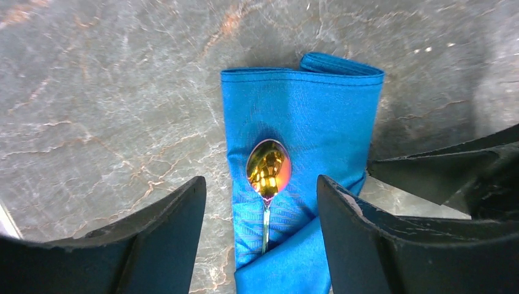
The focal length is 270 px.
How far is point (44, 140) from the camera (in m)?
0.233
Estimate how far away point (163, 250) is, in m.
0.085
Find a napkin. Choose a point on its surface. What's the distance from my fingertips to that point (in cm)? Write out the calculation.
Where the fingertips would meet: at (260, 181), depth ≈ 14.9 cm
Napkin: at (307, 107), depth ≈ 17.7 cm
Ahead = object depth - fingertip depth = 17.7 - 14.9 = 2.8 cm
Right of the fingertips ≈ 3.1 cm
Down from the fingertips ≈ -4.6 cm
Straight-line distance = √(ahead² + right² + down²) = √(2.8² + 3.1² + (-4.6)²) = 6.2 cm
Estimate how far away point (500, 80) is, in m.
0.176
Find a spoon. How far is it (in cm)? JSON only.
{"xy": [269, 165], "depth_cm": 18.9}
